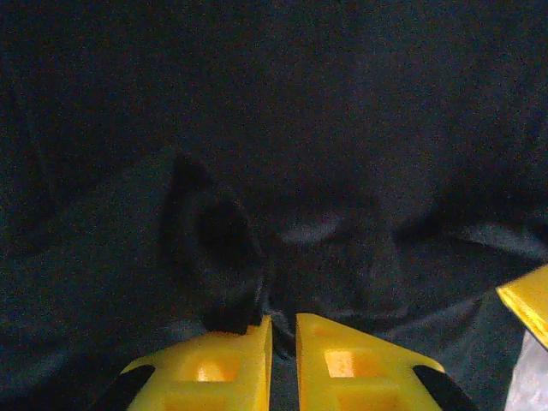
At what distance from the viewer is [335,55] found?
0.356ft

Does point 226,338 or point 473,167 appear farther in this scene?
point 473,167

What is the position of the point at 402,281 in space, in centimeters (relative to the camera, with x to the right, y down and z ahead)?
(5.7, 3.4, 15.3)

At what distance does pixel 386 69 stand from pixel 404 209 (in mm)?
58

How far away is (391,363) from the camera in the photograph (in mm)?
64

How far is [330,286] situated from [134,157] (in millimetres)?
86

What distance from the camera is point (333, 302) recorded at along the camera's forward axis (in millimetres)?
136

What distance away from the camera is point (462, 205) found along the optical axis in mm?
156

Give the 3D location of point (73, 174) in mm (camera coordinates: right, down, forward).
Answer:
(-55, -9, 89)

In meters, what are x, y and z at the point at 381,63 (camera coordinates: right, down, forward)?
(0.036, -0.050, 0.117)

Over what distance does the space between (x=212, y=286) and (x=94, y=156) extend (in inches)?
1.88

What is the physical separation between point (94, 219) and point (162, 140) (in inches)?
1.11

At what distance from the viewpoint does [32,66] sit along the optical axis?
0.256ft

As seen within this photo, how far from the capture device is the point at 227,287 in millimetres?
96

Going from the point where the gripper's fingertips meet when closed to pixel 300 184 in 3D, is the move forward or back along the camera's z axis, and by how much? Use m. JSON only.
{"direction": "forward", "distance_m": 0.026}

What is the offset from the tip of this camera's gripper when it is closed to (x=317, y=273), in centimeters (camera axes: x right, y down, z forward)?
(1.4, -0.9, 3.6)

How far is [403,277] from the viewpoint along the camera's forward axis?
15.3cm

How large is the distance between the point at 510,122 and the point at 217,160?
134 millimetres

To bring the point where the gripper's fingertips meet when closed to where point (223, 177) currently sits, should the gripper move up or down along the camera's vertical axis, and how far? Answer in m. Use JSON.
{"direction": "up", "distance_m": 0.044}

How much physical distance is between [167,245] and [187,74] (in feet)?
0.157

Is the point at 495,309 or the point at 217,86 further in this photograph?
the point at 495,309

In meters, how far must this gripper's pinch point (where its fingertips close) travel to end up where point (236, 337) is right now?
0.021

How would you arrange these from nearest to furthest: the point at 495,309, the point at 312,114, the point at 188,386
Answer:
the point at 188,386, the point at 312,114, the point at 495,309

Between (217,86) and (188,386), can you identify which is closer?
(188,386)

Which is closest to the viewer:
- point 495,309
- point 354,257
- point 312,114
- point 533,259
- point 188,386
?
point 188,386

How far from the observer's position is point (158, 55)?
0.089 meters

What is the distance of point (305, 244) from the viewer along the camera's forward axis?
12.4cm
